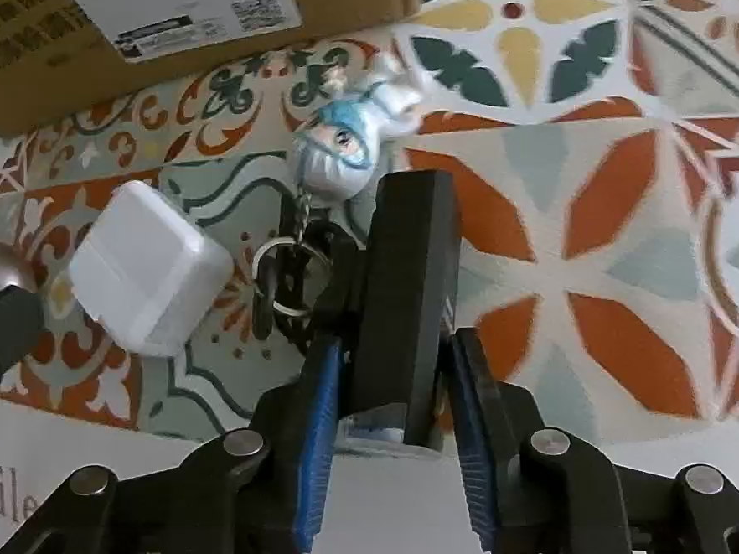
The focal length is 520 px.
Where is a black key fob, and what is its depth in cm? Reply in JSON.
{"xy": [408, 298], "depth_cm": 11.5}
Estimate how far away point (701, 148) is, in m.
0.15
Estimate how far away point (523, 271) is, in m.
0.15
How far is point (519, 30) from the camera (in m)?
0.18
